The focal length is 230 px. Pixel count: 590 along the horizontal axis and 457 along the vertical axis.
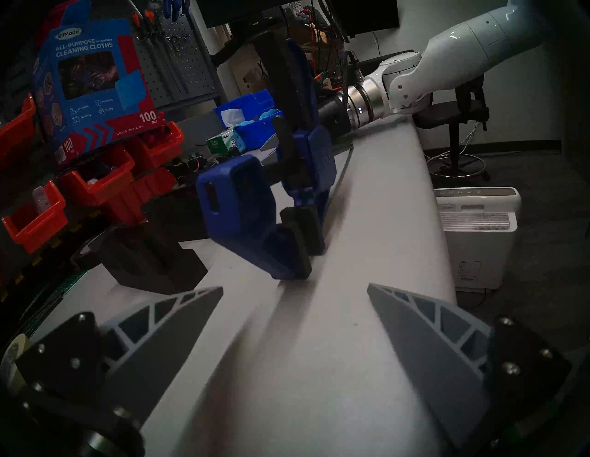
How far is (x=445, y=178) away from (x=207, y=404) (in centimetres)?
190.9

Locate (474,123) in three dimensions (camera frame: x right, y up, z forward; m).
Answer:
(1.691, 0.996, 1.805)

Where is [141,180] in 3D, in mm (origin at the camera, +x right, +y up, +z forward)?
(-319, 103, 433)

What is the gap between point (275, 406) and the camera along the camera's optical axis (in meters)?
0.09

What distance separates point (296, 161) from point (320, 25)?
63.44 inches

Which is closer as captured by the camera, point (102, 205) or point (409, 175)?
point (409, 175)

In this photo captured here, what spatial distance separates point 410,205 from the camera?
182mm

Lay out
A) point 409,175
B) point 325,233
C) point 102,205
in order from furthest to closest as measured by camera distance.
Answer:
1. point 102,205
2. point 409,175
3. point 325,233

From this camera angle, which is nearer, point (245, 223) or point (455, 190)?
point (245, 223)

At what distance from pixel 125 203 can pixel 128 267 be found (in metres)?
0.30

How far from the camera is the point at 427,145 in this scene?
213.5 centimetres

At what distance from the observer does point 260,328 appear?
0.13 m

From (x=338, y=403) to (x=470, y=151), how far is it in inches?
104.54

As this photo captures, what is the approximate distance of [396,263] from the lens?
136 mm

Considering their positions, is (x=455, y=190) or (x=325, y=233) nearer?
(x=325, y=233)

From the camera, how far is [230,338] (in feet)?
0.42

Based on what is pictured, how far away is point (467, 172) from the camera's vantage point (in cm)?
152.7

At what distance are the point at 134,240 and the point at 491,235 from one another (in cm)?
103.4

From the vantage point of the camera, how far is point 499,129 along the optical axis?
1.74m

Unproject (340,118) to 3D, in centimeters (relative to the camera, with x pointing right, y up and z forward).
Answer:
(7.6, 18.4, 35.8)

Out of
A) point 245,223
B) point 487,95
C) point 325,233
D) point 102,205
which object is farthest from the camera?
point 487,95

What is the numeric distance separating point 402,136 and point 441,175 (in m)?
1.56

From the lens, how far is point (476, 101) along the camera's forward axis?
1224mm
